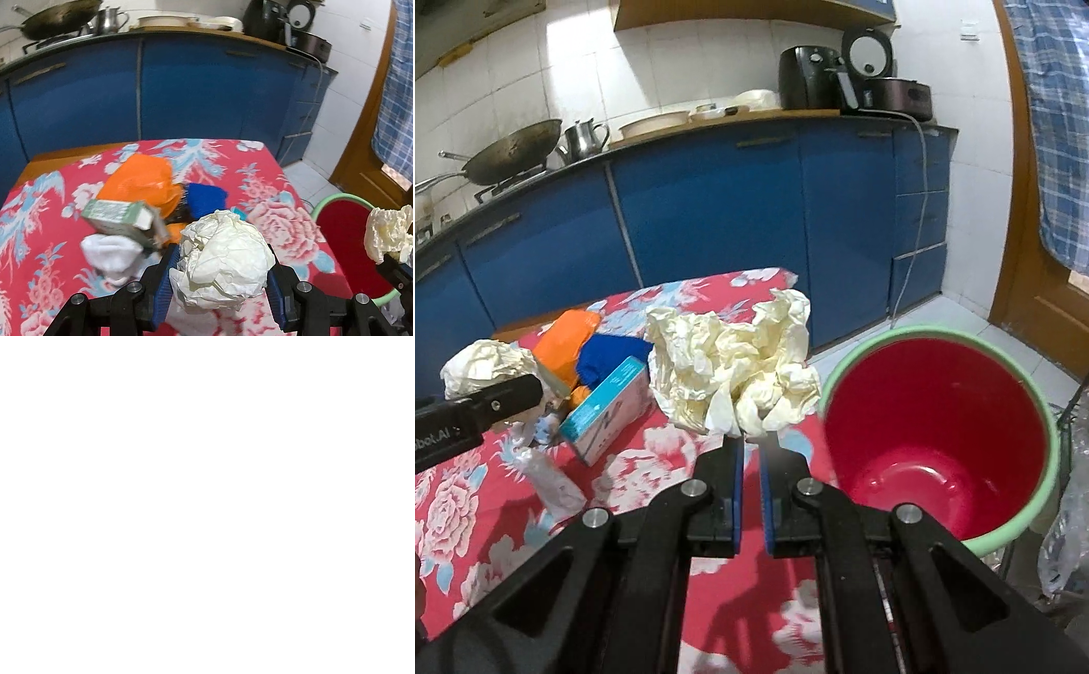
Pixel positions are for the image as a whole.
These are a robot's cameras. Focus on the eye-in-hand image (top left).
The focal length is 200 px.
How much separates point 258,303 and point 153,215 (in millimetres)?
145

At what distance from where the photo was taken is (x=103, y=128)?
542mm

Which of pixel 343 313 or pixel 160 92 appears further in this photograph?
pixel 160 92

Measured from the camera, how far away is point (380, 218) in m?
0.105

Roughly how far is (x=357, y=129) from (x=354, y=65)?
0.445 m

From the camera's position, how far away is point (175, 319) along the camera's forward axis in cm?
15.6

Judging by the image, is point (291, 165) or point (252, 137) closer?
point (252, 137)

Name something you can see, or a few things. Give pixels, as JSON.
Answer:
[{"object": "flowered tablecloth", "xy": [31, 266]}]

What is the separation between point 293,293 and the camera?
63 mm

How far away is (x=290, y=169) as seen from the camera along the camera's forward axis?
1.388 meters

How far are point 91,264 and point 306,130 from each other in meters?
1.447

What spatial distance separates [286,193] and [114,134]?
0.516m

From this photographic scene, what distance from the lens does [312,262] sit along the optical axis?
0.216 meters

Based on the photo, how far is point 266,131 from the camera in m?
1.022

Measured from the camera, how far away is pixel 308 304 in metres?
0.054

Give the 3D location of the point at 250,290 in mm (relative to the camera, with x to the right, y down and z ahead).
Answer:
(19, 53, 75)

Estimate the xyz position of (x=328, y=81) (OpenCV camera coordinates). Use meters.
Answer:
(0.812, -0.627, 1.105)

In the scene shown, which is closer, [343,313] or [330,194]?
[343,313]
